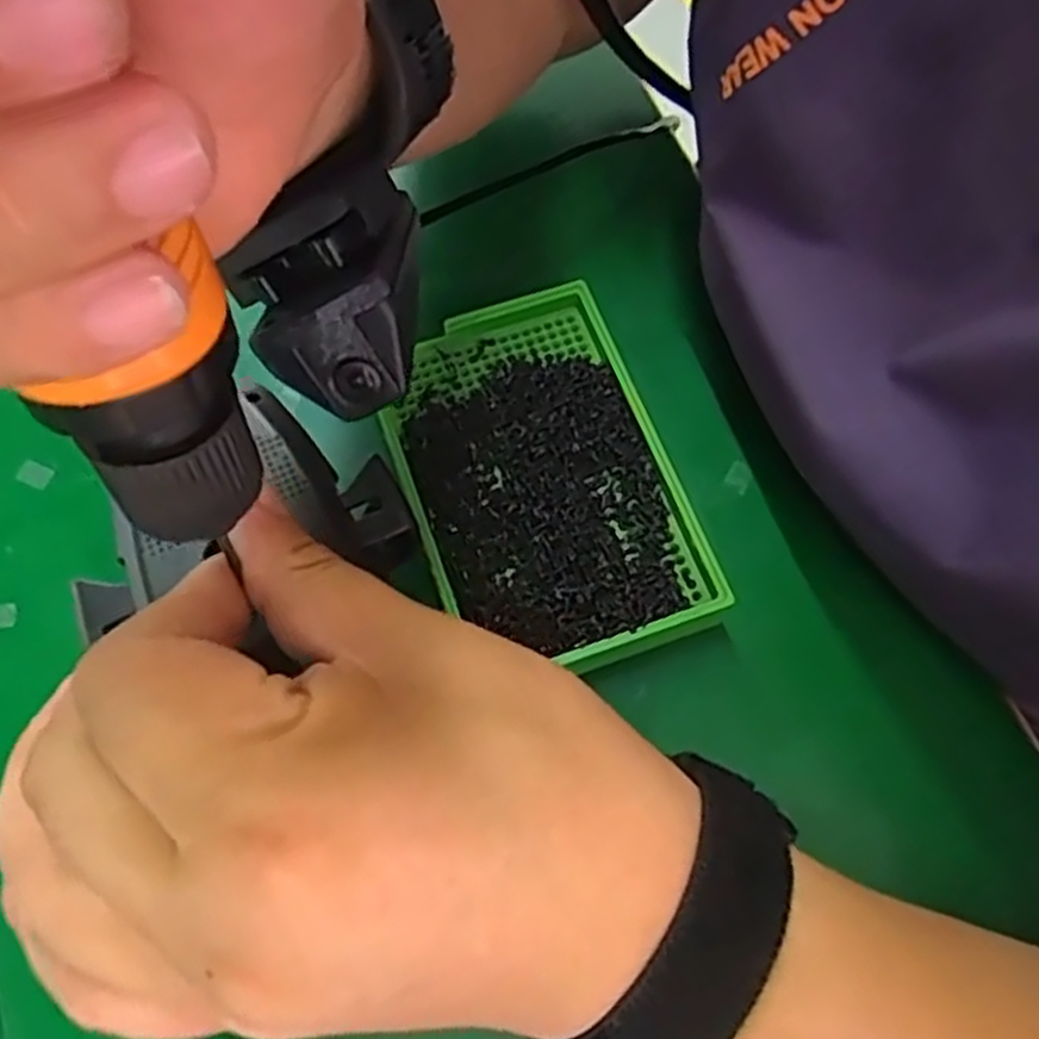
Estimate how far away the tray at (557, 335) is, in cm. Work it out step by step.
Opposite edges: (454, 317), (617, 662)
Real size ≈ 13.4 cm
Size in the image = √((617 − 454)² + (662 − 317)²) = 382 px
Focal length ≈ 880 px
Depth = focal length × real size / size in the image = 880 × 13.4 / 382 = 30.9 cm
